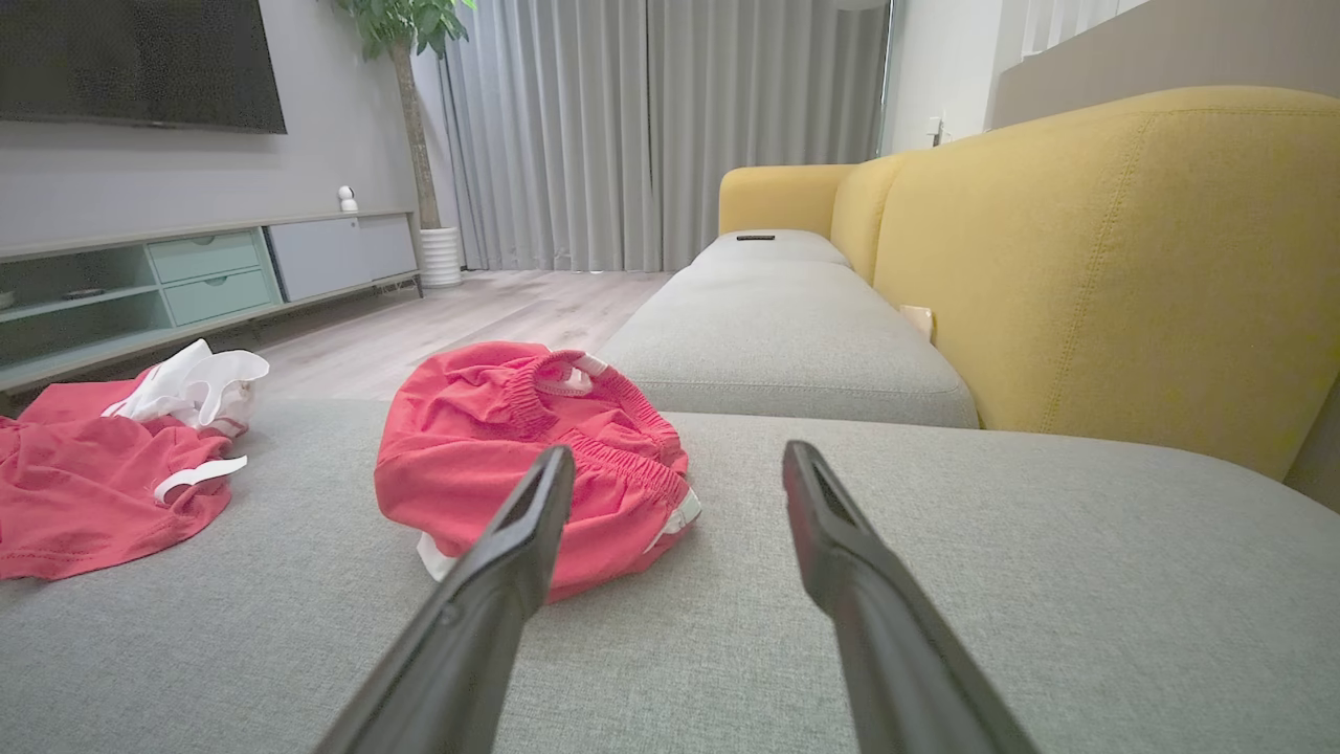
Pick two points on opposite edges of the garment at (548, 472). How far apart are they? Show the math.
Physical size ≈ 17.3 cm
Edge pixels: (382, 440), (697, 502)
Size in pixels = √((697 − 382)² + (502 − 440)²) = 321 px
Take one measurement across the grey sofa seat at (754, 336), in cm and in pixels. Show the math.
Physical size ≈ 49.4 cm
Edge pixels: (620, 329), (931, 346)
Size in pixels = √((931 − 620)² + (346 − 329)²) = 311 px
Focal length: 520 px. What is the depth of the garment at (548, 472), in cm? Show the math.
Distance = focal length × physical size / size in pixels = 520 × 17.3 / 321 = 28.0 cm
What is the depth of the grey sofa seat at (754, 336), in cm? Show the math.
Distance = focal length × physical size / size in pixels = 520 × 49.4 / 311 = 82.6 cm
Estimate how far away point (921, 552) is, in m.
0.29
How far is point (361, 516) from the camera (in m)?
0.33
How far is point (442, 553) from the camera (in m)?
0.28
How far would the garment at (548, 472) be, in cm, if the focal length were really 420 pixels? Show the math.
Distance = focal length × physical size / size in pixels = 420 × 17.3 / 321 = 22.6 cm
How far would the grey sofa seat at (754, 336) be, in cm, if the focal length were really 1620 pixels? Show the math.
Distance = focal length × physical size / size in pixels = 1620 × 49.4 / 311 = 257.3 cm
